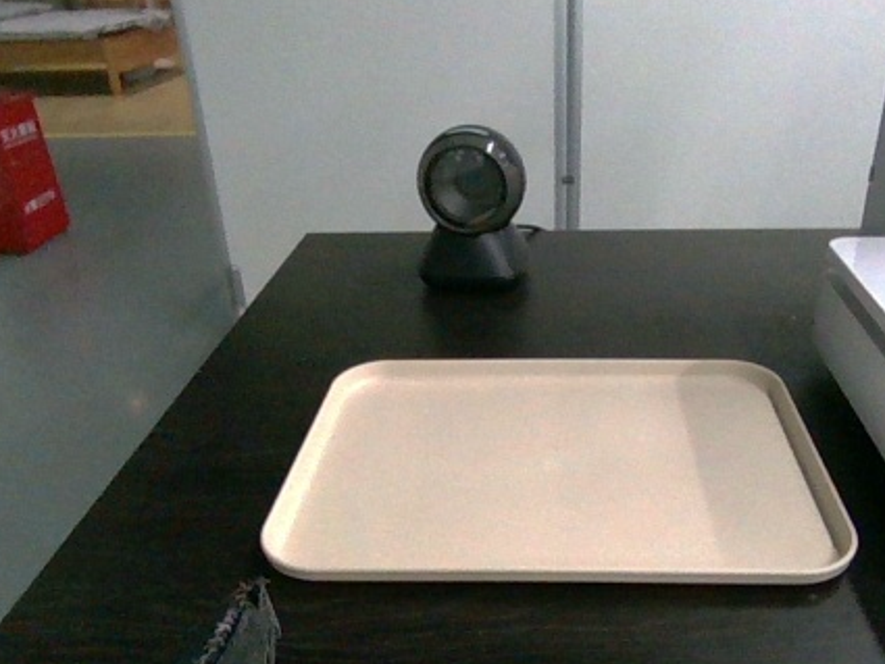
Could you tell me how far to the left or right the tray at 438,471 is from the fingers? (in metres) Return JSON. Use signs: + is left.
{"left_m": 0.064}
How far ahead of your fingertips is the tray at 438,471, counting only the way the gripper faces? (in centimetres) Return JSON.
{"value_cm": 34.1}
